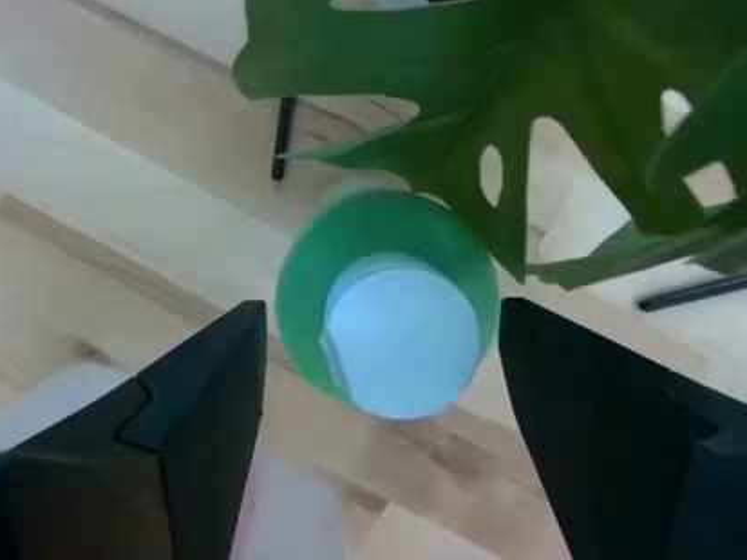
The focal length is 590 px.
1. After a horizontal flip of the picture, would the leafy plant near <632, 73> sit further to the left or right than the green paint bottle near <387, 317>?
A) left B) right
A
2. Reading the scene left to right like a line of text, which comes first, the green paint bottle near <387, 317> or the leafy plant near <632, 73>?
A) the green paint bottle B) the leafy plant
A
